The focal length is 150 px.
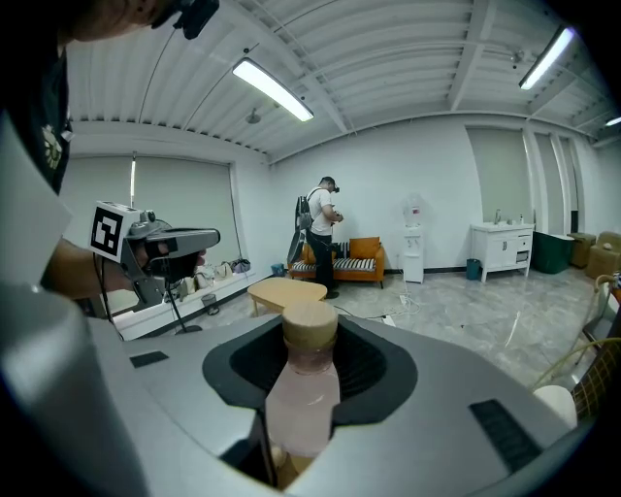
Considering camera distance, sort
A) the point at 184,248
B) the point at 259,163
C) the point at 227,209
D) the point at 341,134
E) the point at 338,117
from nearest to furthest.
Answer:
the point at 184,248, the point at 338,117, the point at 341,134, the point at 227,209, the point at 259,163

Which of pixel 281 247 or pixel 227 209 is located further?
pixel 281 247

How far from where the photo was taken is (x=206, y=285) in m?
2.070

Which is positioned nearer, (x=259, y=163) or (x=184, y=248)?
(x=184, y=248)

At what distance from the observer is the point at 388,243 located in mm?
2448

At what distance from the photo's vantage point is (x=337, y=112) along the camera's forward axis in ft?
5.873

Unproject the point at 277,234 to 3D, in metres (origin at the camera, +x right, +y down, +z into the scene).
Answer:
(-0.787, -0.237, 3.547)

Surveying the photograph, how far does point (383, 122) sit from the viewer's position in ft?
6.250

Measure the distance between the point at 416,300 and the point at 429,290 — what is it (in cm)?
34.6

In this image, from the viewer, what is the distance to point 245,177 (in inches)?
108.34

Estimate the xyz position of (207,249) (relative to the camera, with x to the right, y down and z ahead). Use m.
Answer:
(-1.841, 0.105, 2.328)

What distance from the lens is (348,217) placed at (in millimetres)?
2719

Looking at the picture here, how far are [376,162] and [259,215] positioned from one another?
253.1 centimetres

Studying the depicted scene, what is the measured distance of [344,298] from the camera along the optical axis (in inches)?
79.40

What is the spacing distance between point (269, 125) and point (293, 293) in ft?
8.848

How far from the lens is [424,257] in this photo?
2.162 metres

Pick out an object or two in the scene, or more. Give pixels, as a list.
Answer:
- small pale-pink bottle (304, 387)

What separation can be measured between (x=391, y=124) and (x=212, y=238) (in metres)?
3.166
